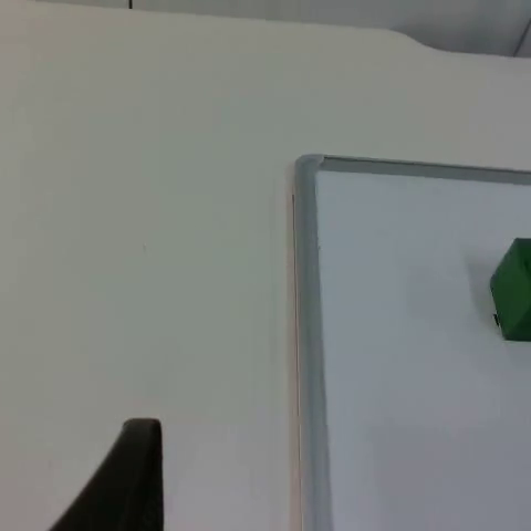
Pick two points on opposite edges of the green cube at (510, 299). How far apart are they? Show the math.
True size ≈ 6.2 cm
Edge pixels: (510, 246), (510, 340)
Size in pixels = 340 - 246 = 94 px
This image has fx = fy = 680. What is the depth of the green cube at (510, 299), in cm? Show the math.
Distance = focal length × true size / size in pixels = 680 × 6.2 / 94 = 44.9 cm
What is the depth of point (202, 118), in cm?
58.9
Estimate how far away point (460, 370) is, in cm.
44.8
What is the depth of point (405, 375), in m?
0.443
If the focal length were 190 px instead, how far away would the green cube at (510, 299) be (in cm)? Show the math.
Distance = focal length × true size / size in pixels = 190 × 6.2 / 94 = 12.5 cm
